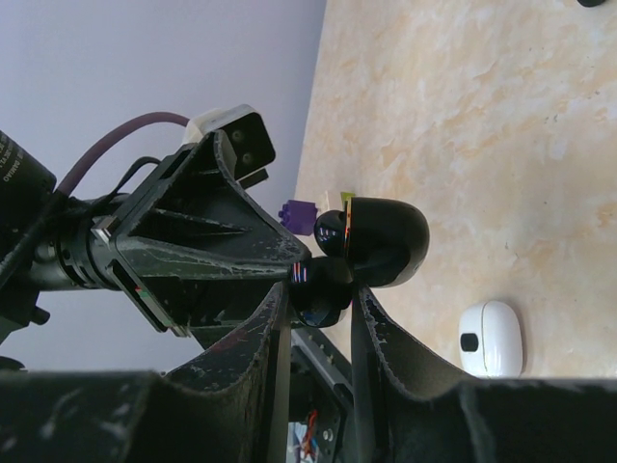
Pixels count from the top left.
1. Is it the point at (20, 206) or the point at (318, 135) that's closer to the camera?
The point at (20, 206).
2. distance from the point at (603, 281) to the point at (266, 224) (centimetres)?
About 18.2 cm.
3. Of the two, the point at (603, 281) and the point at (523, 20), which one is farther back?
The point at (523, 20).
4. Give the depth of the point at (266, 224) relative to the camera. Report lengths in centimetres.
About 19.2 cm.
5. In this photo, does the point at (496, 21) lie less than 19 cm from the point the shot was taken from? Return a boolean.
False
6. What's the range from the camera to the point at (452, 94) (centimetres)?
About 36.0 cm.
